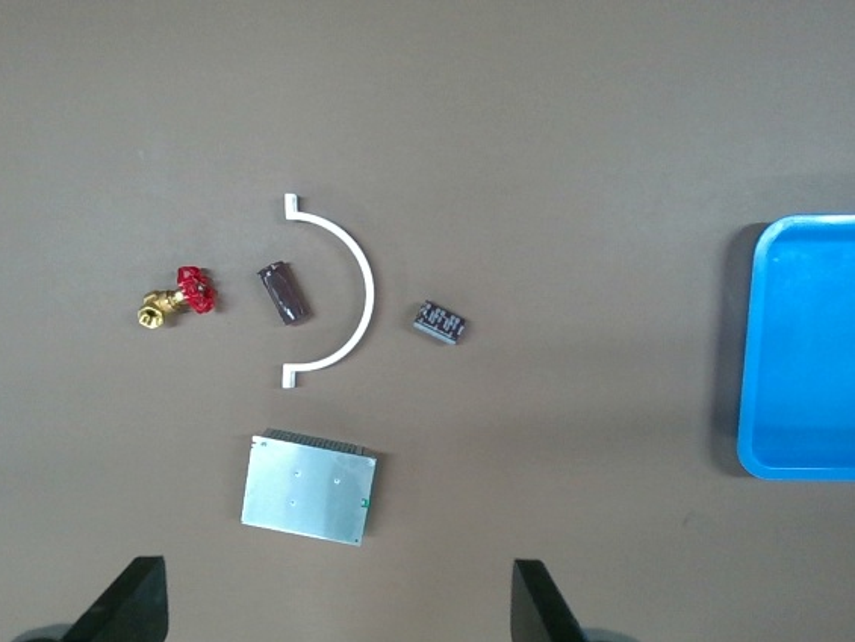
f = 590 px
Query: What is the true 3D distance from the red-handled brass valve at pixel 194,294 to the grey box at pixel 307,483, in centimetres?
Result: 22.5
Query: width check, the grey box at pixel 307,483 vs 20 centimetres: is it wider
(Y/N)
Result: N.
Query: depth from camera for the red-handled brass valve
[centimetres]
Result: 58.3
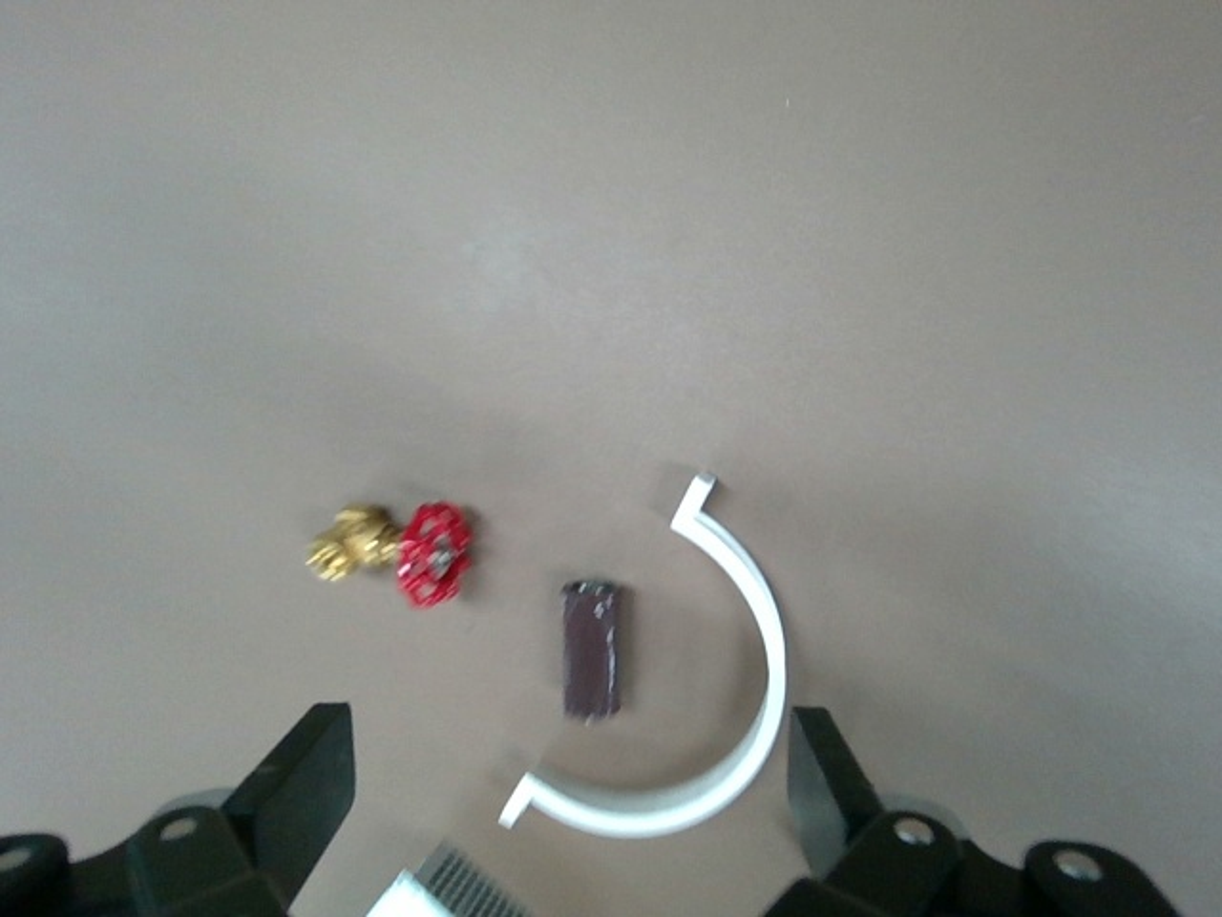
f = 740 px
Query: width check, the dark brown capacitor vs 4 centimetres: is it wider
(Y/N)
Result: N.
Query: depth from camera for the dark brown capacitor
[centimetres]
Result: 35.0
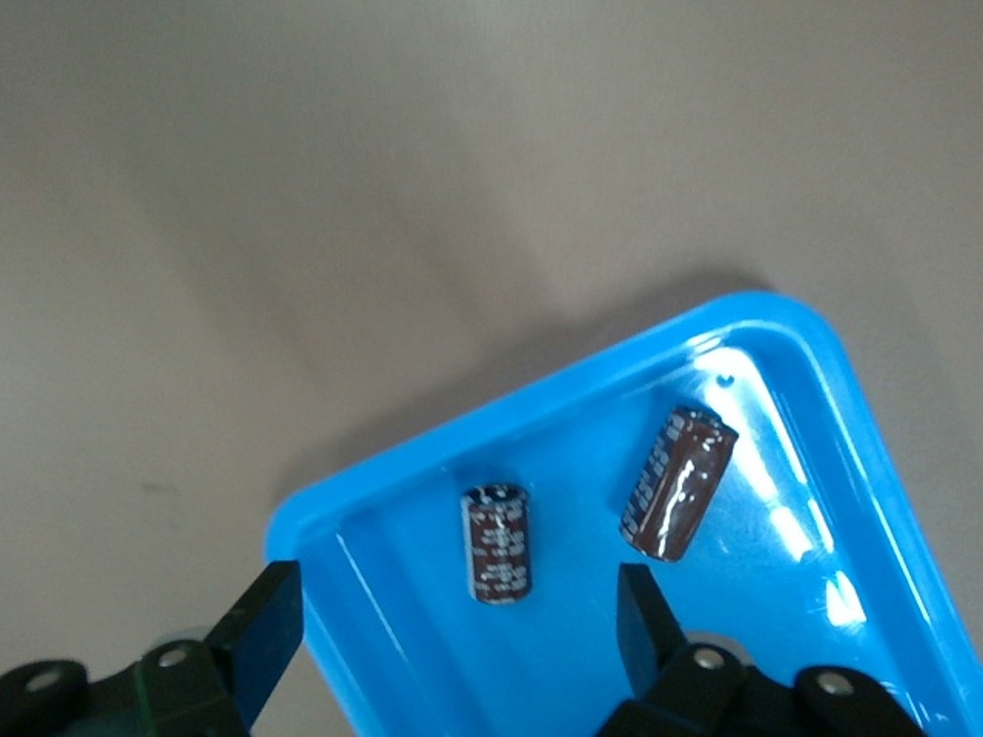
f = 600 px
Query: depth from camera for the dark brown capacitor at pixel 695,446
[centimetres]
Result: 23.8
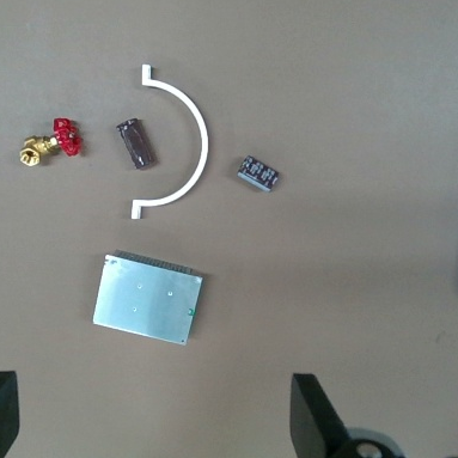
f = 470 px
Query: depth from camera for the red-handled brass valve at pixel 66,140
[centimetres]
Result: 58.1
